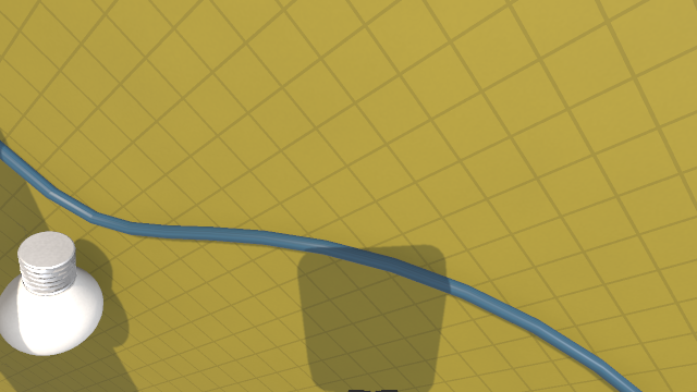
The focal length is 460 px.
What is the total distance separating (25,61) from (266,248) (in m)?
0.074

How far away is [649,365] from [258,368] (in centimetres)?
12.3

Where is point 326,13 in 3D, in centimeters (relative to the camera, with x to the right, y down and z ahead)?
(-0.4, -3.4, 8.5)

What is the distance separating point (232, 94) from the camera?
10.1 centimetres

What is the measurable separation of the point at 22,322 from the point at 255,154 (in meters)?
0.091

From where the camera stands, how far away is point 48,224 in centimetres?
14.7

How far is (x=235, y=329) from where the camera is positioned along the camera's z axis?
0.511 feet

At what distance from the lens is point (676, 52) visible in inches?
2.95

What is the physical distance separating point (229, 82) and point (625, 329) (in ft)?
0.365

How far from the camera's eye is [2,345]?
21.2 centimetres

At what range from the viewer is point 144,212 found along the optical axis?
0.132 metres

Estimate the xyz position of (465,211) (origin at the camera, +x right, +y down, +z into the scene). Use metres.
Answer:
(0.027, 0.004, 0.104)

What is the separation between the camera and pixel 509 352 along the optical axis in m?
0.128

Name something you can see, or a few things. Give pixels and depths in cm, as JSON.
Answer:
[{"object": "bulb", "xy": [49, 298], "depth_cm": 13.4}]

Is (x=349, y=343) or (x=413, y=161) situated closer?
(x=413, y=161)

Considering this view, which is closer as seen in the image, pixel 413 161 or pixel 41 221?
pixel 413 161

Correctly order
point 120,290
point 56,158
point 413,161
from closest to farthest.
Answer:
point 413,161 → point 56,158 → point 120,290

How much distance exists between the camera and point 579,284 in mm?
108
